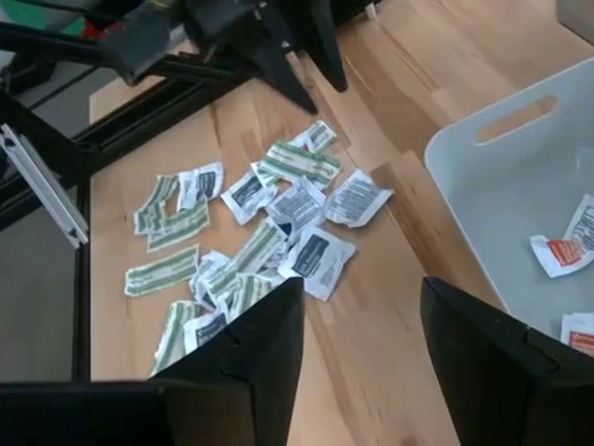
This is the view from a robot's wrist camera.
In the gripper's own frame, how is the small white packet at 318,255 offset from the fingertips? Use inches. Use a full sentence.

Go 0.8 in to the left, 3.6 in down and 8.3 in forward.

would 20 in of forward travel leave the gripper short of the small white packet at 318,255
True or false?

false

